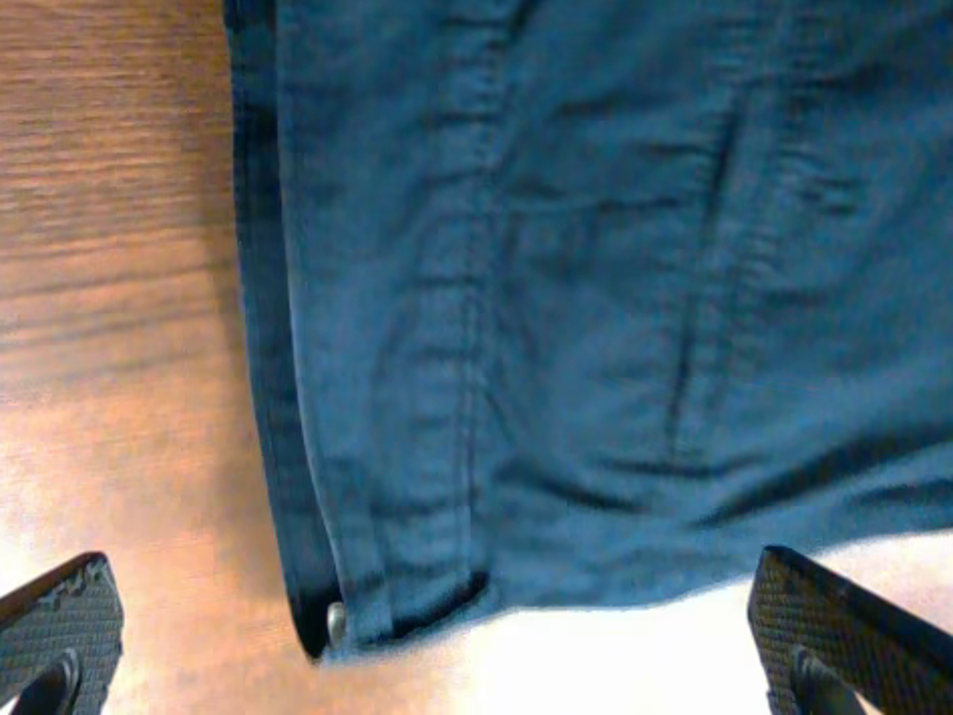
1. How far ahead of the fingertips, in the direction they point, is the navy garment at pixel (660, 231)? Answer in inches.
3.6in more.
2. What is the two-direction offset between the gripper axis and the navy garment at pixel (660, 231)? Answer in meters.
You'd move 0.056m right and 0.028m up.
